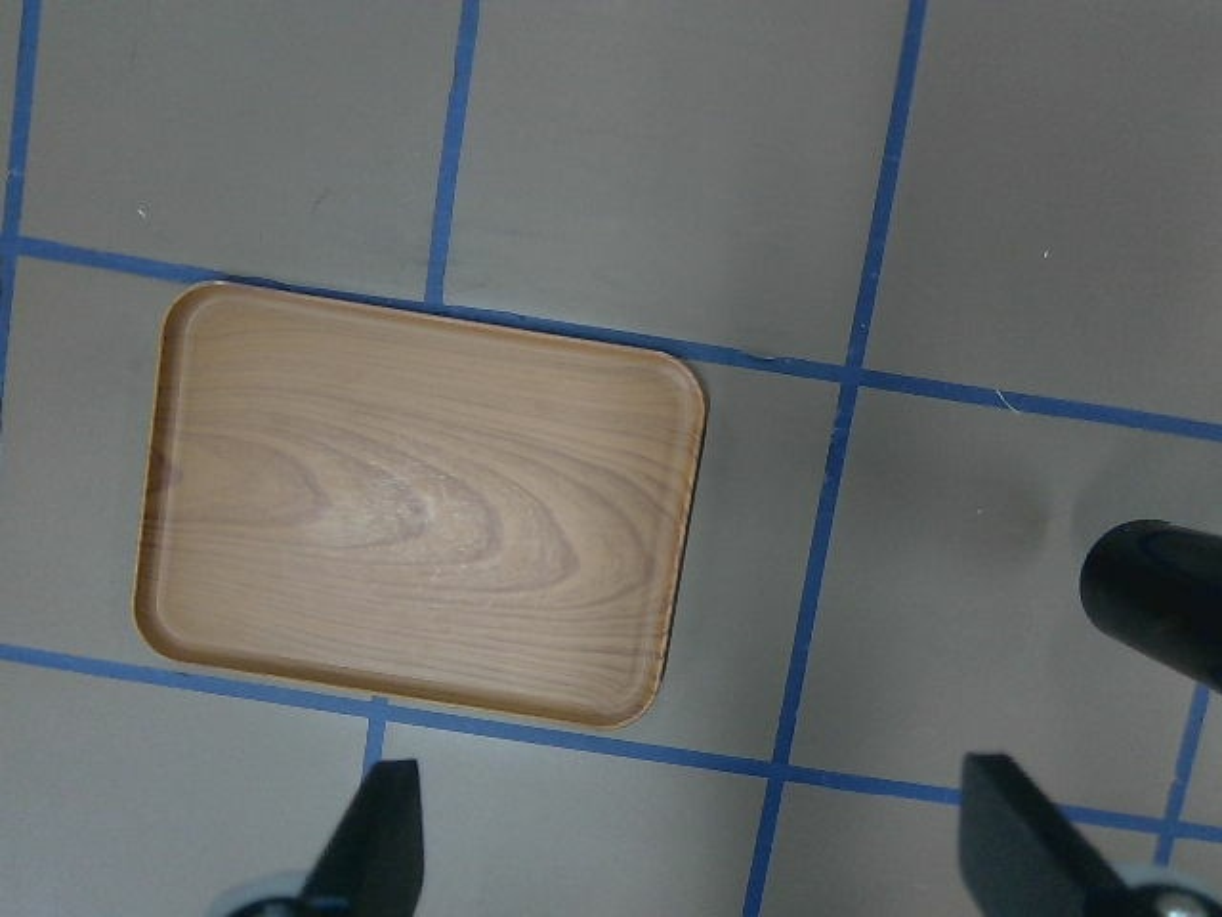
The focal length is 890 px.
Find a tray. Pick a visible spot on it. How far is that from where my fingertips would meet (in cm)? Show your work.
Where the fingertips would meet: pixel (684, 779), depth: about 16.0 cm
Tray: pixel (409, 505), depth: about 51.6 cm
Forward = object depth - fingertip depth = 51.6 - 16.0 = 35.6 cm
Right of the fingertips: about -13.3 cm
Down from the fingertips: about -3.2 cm
Straight-line distance = sqrt(forward^2 + right^2 + down^2) = sqrt(35.6^2 + (-13.3)^2 + (-3.2)^2) = 38.1 cm
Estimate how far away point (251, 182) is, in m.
0.498
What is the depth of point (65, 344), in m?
0.507
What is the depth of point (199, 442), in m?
0.511
